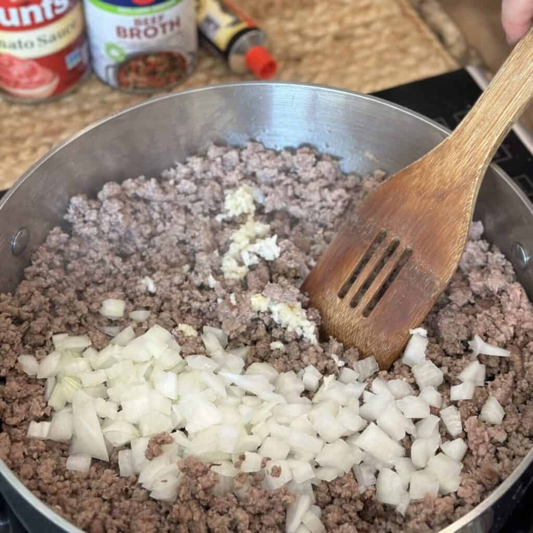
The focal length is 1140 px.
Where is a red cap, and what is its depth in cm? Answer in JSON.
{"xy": [261, 62], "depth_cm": 68.3}
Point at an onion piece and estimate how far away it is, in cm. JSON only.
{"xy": [88, 428], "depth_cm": 51.4}
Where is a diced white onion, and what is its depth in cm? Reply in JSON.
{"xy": [379, 444], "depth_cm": 51.7}
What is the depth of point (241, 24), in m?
0.695
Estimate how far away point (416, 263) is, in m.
0.551
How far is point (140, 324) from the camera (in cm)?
56.2
